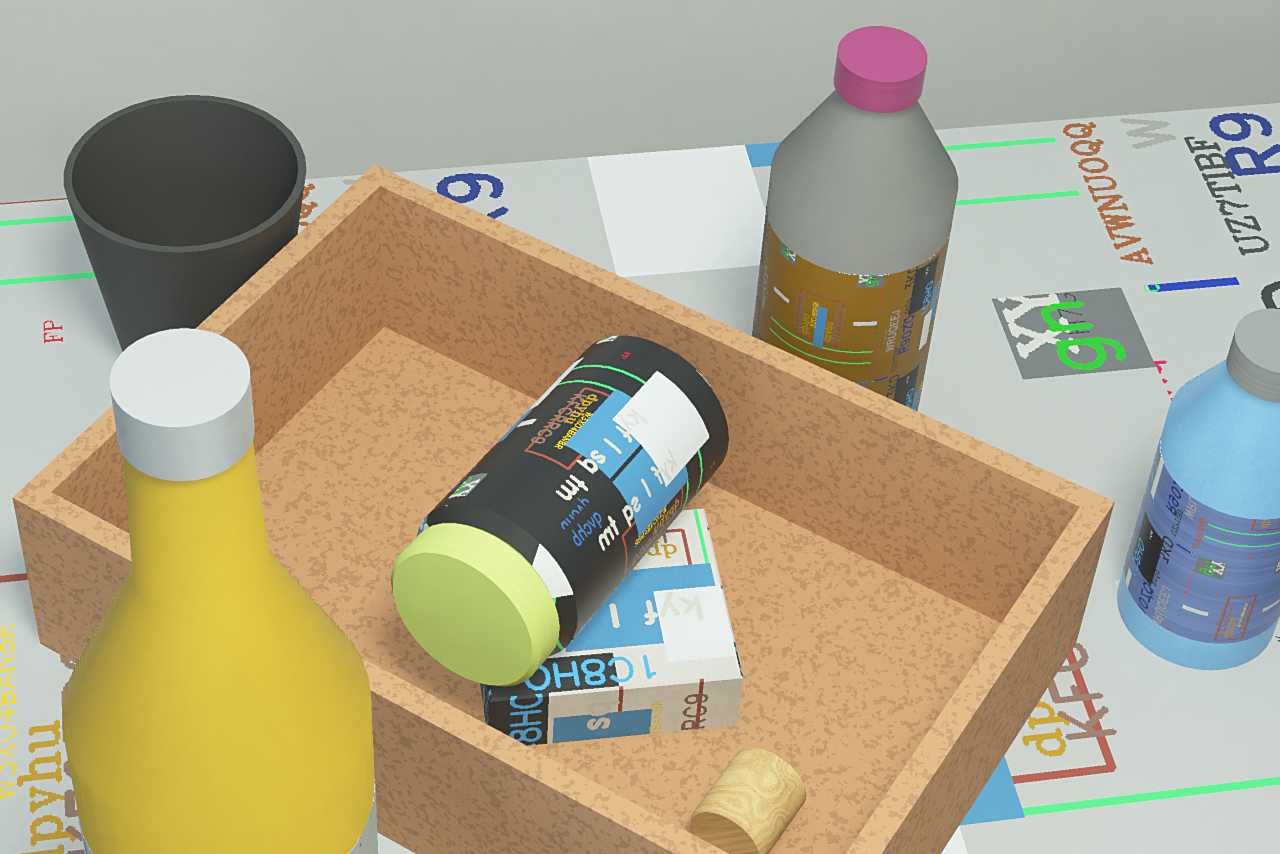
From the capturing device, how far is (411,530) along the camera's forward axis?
3.028ft

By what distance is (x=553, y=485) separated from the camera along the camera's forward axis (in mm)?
823

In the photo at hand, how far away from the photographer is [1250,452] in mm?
830

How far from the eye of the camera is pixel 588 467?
2.731 ft

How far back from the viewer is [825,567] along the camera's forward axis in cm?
92.0

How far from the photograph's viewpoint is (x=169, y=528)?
56.9 centimetres

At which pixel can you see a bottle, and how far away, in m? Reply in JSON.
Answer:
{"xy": [211, 644], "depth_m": 0.593}

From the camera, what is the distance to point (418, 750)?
78.9cm

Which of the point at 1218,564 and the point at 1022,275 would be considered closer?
the point at 1218,564

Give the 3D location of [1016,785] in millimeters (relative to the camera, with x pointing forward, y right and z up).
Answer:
(862, 126, -120)

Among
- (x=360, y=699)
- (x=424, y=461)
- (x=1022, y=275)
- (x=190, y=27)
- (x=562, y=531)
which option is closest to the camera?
(x=360, y=699)

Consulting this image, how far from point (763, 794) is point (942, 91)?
52.3 centimetres

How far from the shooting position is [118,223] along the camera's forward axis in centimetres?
96.4

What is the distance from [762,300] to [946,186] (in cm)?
8.3

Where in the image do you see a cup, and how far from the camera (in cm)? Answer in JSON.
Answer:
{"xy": [181, 200], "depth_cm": 97.8}

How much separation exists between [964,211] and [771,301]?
0.179m

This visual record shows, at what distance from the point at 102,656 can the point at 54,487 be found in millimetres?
233

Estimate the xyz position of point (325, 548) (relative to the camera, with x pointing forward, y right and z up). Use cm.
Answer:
(91.5, -11.2, -4.3)

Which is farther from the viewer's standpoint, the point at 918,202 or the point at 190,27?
the point at 190,27
